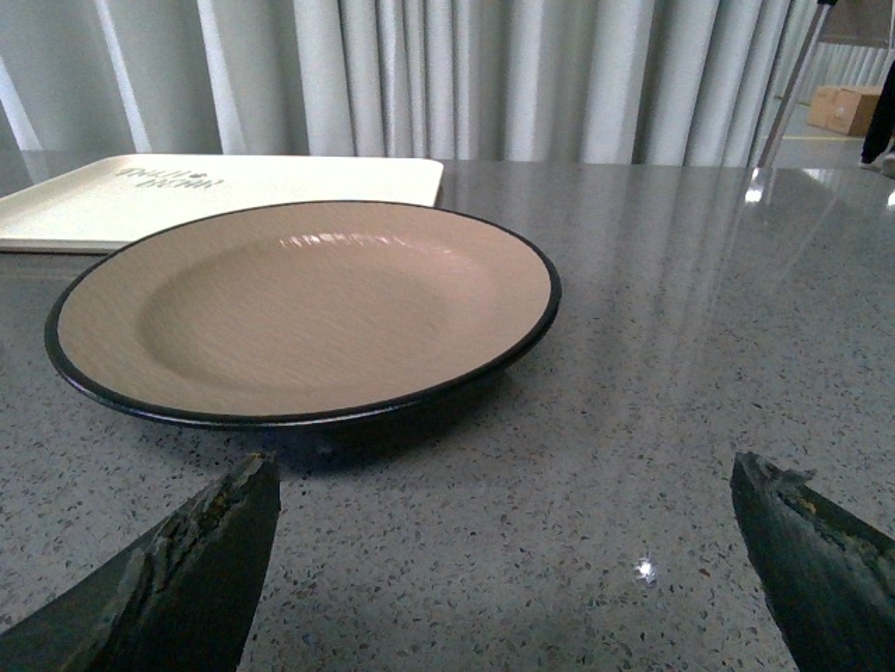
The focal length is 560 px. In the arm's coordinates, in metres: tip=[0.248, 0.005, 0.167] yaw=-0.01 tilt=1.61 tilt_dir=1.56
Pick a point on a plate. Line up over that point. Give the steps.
Plate: at (309, 300)
Where the gripper would land: below the picture
Offset right in the picture ≈ -0.086 m
Offset up in the picture ≈ 0.200 m
Picture right, in the arm's axes = (cos(yaw), sin(yaw)) = (cos(-0.01), sin(-0.01)) = (1.000, -0.010)
Picture up, in the arm's axes = (-sin(yaw), cos(yaw)) = (0.010, 1.000)
Move = offset right × picture right + offset up × picture up = -0.086 × (1.000, -0.010) + 0.200 × (0.010, 1.000) = (-0.084, 0.201) m
New position = tip + move = (0.248, 0.005) + (-0.084, 0.201) = (0.164, 0.206) m
Length of the move = √((-0.084)² + 0.201²) = 0.218 m
Already lined up (within 0.02 m)? 0.218 ≥ 0.02, so no
